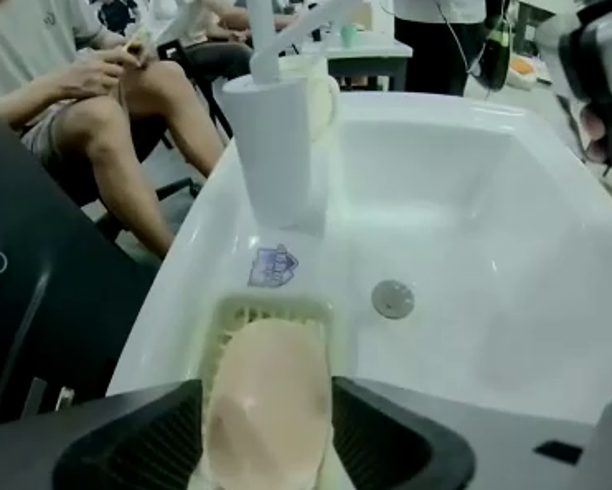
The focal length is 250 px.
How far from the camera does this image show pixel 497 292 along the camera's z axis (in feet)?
1.094

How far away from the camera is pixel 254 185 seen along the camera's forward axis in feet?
0.601

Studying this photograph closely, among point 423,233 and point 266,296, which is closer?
point 266,296

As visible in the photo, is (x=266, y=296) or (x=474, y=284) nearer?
(x=266, y=296)

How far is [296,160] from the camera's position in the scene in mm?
177

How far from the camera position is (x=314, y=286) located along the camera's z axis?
0.176 m

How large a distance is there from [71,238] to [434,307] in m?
0.484

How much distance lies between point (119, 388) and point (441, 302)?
1.219 feet

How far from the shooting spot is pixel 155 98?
0.496m

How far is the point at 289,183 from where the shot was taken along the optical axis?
0.185 metres

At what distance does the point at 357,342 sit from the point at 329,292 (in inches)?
6.42

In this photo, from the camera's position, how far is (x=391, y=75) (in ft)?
2.920

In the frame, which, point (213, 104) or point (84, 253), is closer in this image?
point (84, 253)

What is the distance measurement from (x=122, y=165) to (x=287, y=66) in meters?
0.400

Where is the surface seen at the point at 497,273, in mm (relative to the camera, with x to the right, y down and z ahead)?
(305, 40, 352)

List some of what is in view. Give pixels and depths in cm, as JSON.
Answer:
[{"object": "light green dish", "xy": [259, 307], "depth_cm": 15.6}]

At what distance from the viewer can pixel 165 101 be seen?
0.511 m

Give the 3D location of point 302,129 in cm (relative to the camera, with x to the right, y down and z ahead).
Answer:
(-0.1, -8.2, 17.0)
